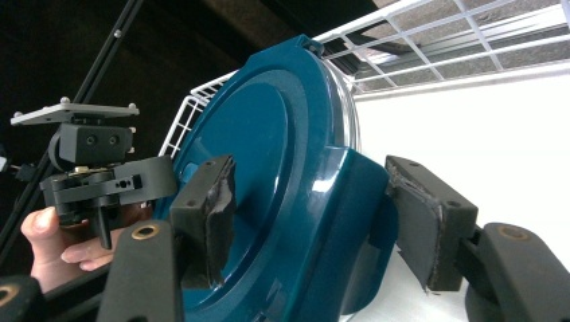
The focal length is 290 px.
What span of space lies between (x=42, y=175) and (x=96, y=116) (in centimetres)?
86.2

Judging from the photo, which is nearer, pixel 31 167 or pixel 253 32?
pixel 31 167

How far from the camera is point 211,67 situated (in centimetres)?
124.1

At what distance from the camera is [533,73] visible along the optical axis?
4.49 inches

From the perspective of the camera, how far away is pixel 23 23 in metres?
0.880

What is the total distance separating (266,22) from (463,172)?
4.540 ft

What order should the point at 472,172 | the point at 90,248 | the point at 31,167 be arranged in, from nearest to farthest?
the point at 472,172
the point at 90,248
the point at 31,167

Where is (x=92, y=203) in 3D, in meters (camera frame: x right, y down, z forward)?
(-0.120, 0.027, 0.181)

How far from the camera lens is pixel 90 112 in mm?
236

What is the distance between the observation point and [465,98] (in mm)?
131

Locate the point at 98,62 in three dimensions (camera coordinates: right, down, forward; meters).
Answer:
(-0.593, -0.315, 0.926)

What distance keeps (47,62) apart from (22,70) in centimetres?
7.0

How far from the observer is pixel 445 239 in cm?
6.5

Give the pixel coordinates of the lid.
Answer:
(269, 161)

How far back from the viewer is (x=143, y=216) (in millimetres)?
242

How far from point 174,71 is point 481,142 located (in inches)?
46.76

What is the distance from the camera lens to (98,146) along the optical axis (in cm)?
23.4

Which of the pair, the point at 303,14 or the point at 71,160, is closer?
the point at 71,160
